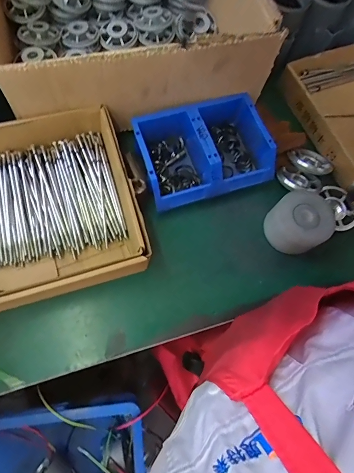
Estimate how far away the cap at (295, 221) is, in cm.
51.5
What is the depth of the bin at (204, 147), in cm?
55.7
